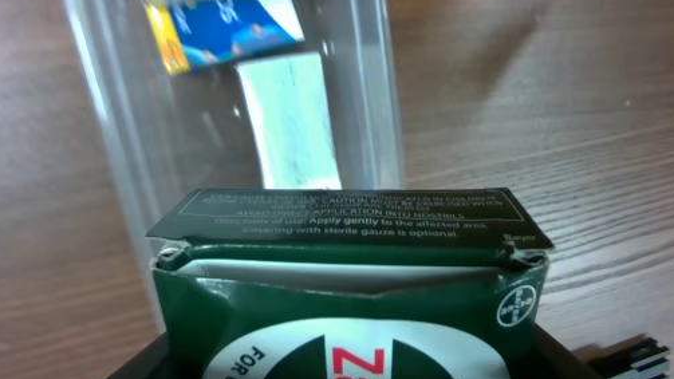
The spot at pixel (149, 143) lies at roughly 11 inches from the camera.
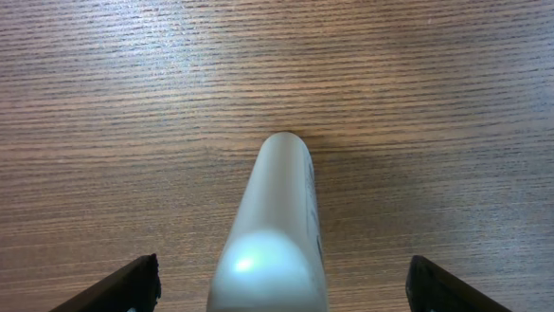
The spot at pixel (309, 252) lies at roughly 3 inches from the camera.
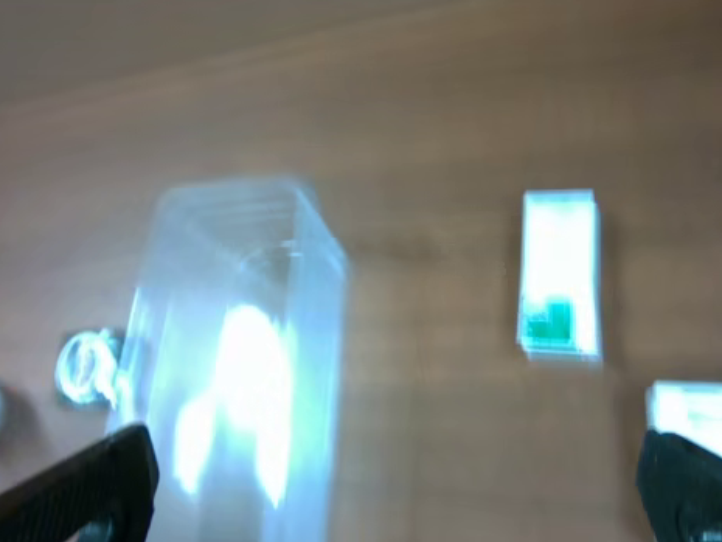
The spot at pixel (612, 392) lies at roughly 13 inches from the camera.
